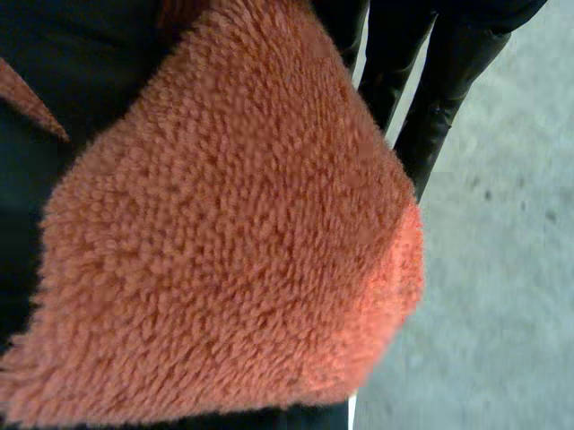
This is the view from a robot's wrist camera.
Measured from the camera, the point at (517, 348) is 17.7 inches away.
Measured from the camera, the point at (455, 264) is 18.1 inches away.
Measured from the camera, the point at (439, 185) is 18.0 inches away.
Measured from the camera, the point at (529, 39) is 16.3 inches away.
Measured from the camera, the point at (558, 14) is 15.9 inches away.
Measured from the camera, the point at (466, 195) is 17.7 inches away.
